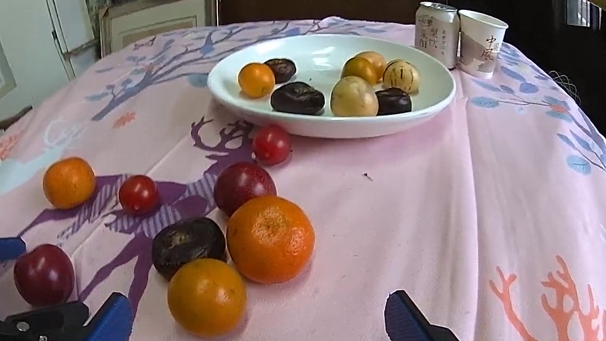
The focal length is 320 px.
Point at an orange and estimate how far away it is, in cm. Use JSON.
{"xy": [207, 296], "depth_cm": 13.5}
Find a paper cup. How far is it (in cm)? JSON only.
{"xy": [482, 42], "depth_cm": 30.1}
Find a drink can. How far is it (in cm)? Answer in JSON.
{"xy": [436, 28], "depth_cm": 32.5}
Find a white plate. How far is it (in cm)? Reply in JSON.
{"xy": [326, 51], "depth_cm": 39.0}
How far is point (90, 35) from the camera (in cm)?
128.0
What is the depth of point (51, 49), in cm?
110.7
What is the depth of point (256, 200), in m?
0.166
